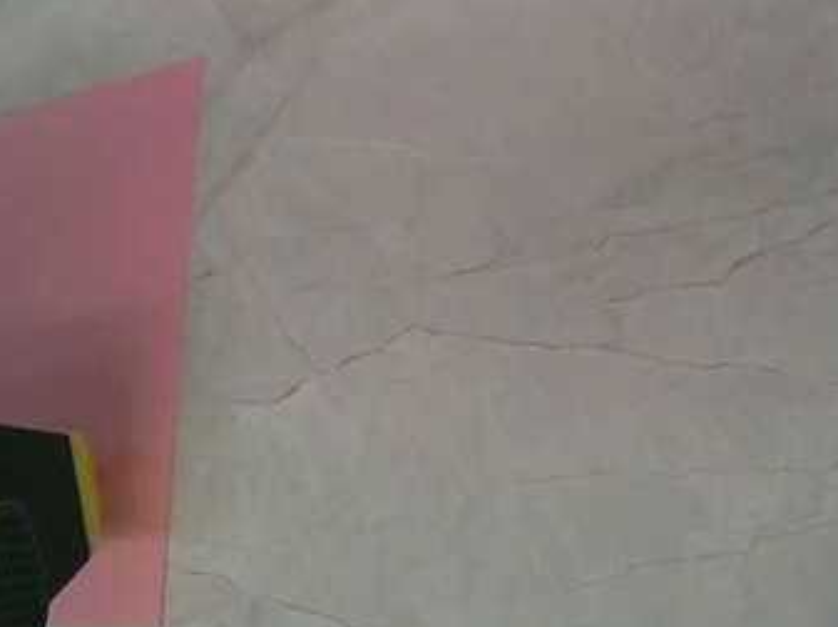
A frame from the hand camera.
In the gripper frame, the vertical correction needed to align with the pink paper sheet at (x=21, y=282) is 122 millimeters down.
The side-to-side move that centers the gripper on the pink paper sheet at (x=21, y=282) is 180 millimeters left.
